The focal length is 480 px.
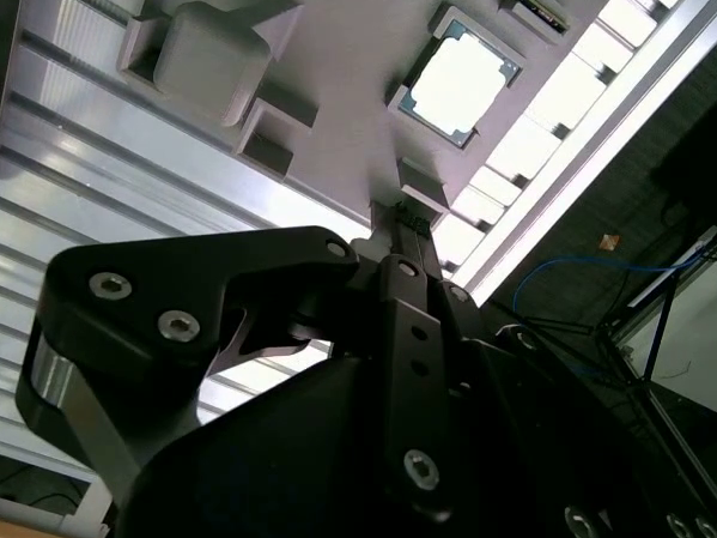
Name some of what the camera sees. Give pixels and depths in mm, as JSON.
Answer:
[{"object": "cpu", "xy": [462, 78], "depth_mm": 266}]

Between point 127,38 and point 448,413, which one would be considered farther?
point 127,38

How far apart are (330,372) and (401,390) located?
0.014 meters

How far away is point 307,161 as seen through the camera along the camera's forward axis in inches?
12.08

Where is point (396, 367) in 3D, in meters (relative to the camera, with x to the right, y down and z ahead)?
(0.007, 0.018, 0.085)

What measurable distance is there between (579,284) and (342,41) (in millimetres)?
1271

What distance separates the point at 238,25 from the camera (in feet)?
0.483

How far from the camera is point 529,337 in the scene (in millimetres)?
123

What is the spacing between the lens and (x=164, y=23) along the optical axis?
256 mm

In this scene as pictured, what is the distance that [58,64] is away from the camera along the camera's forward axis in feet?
0.908

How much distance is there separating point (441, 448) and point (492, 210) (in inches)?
11.07

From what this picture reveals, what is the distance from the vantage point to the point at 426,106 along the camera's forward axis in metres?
0.275

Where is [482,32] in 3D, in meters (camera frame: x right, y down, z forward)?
(0.068, -0.128, 0.255)

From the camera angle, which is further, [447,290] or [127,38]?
[127,38]

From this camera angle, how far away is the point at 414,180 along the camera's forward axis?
29.2cm

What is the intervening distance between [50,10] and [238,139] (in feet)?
0.416

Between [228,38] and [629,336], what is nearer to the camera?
[228,38]

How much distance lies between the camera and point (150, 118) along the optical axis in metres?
0.294
